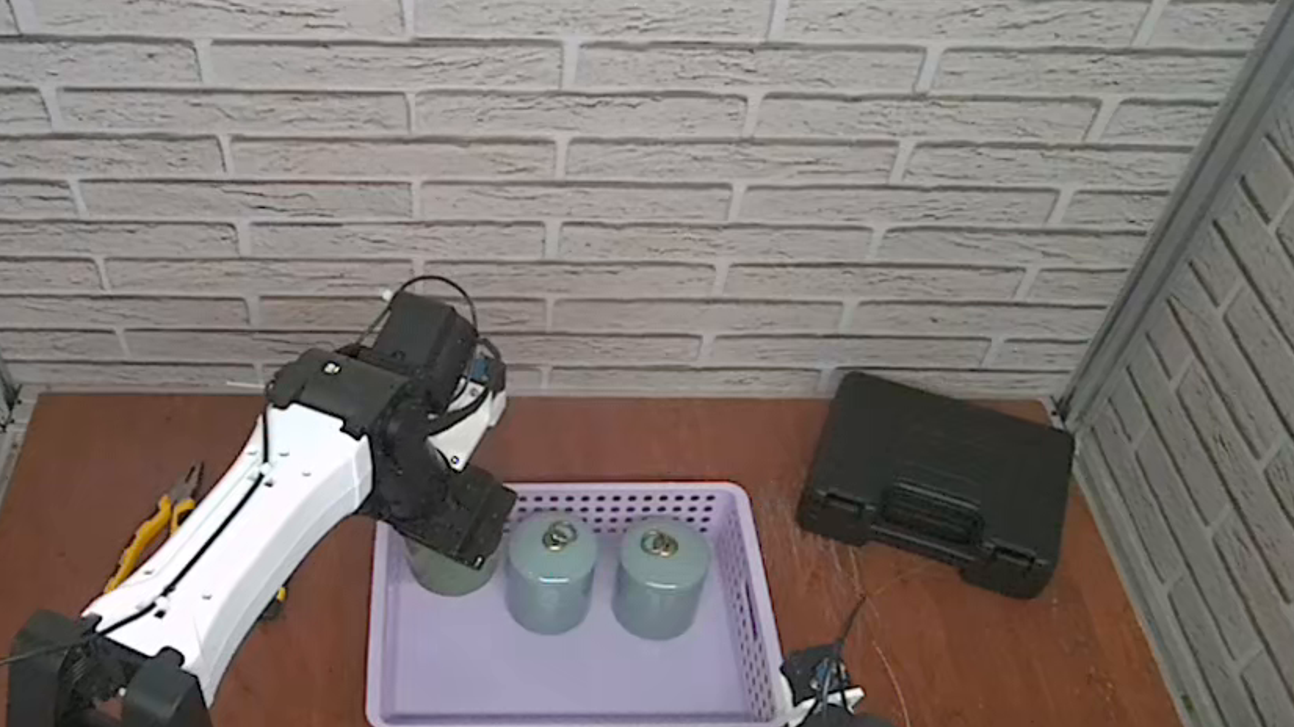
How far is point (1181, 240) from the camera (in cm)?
106.7
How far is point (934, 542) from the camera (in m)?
1.07
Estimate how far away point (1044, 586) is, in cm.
106.2
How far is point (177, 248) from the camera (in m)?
1.12
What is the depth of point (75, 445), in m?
1.20
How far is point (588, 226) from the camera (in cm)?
110.3
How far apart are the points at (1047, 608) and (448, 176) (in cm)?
69.3
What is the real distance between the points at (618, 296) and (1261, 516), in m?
0.61
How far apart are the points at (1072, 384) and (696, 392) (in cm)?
40.6
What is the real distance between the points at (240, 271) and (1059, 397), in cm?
89.9
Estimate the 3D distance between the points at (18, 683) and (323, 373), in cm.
24.2
